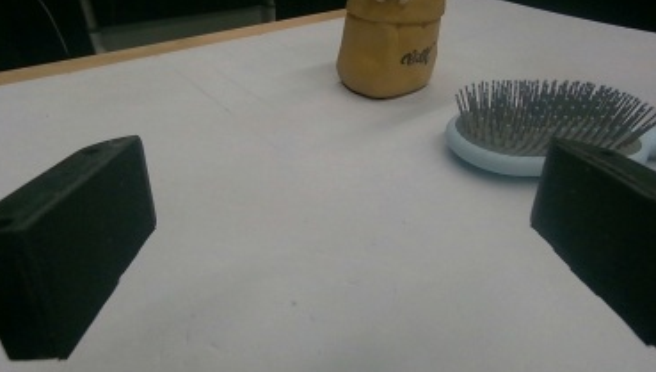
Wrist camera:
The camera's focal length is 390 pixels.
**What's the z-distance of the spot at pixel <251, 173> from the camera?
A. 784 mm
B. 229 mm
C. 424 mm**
B.

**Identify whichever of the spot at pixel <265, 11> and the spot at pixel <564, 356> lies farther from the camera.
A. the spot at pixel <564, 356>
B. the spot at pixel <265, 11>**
B.

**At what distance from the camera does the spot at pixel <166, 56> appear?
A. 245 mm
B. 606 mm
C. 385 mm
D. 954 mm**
C.

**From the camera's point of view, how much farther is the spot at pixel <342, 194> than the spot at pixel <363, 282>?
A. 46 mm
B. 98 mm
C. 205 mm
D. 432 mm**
A.

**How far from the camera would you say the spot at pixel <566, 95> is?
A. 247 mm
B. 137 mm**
A.

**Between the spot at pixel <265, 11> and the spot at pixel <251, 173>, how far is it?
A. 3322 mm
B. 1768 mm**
B.

